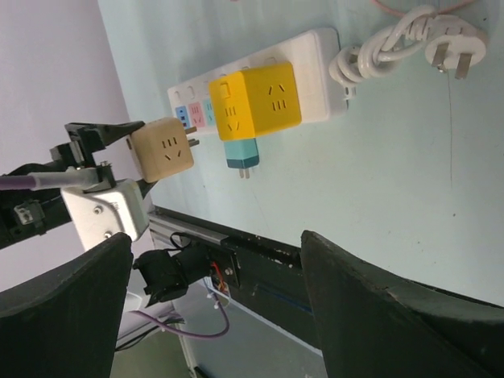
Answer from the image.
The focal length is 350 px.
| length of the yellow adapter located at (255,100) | 0.079 m |
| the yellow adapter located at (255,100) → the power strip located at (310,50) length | 0.064 m |
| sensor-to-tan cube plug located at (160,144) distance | 0.365 m |
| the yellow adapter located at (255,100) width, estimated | 0.057 m |
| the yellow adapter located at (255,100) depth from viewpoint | 0.300 m |
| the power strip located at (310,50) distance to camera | 0.297 m |
